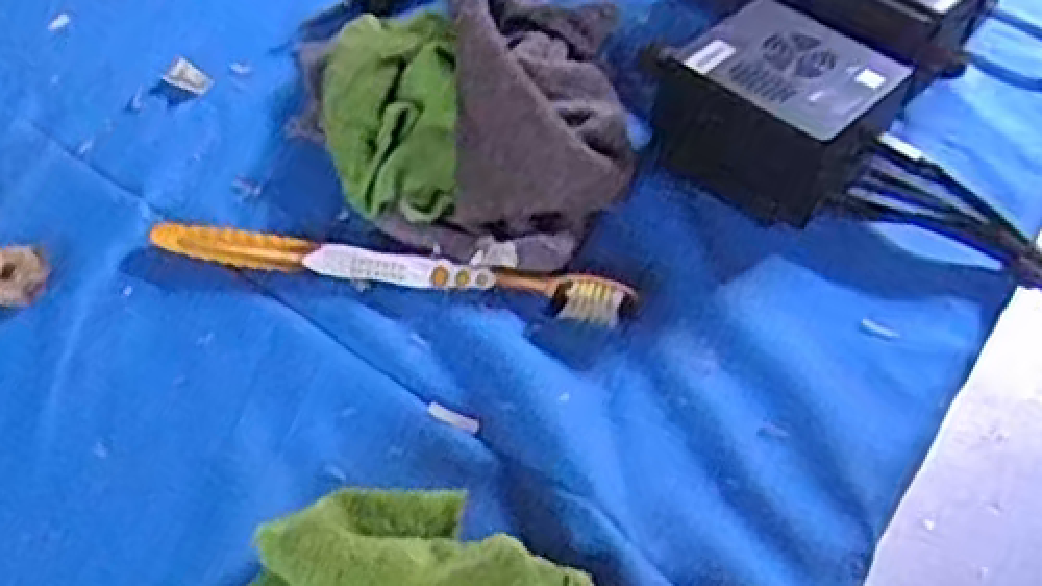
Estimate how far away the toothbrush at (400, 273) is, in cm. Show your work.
Edges: (149, 229), (635, 305)
Physical size across the view ≈ 18.7 cm
Size in pixels = √((635 − 149)² + (305 − 229)²) = 492 px
Focal length ≈ 1170 px
Depth = focal length × physical size ÷ size in pixels = 1170 × 18.7 ÷ 492 = 44.5 cm
